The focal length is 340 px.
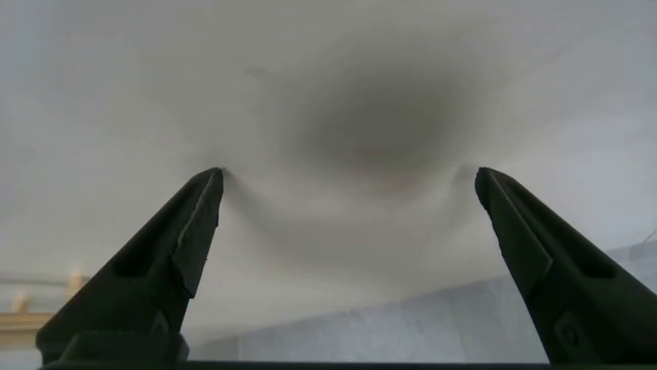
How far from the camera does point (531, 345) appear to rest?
0.517 meters
